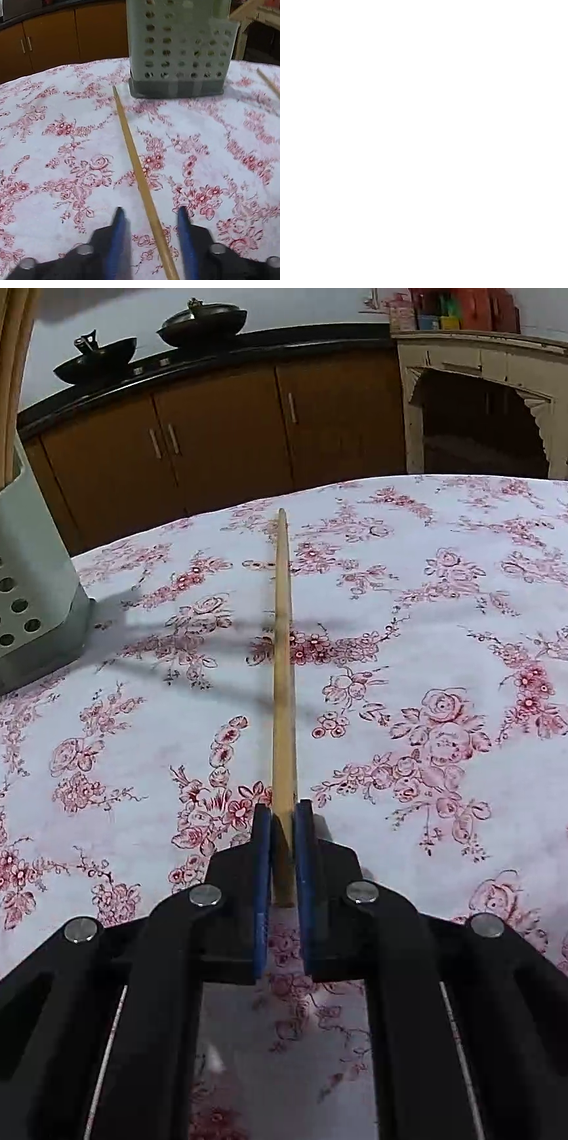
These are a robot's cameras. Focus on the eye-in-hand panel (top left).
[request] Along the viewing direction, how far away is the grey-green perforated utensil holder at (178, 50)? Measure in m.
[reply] Approx. 0.200 m
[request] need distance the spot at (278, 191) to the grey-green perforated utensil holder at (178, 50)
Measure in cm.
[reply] Approx. 17.6 cm
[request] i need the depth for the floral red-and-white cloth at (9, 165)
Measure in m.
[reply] Approx. 0.169 m
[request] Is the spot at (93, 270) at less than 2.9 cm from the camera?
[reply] No
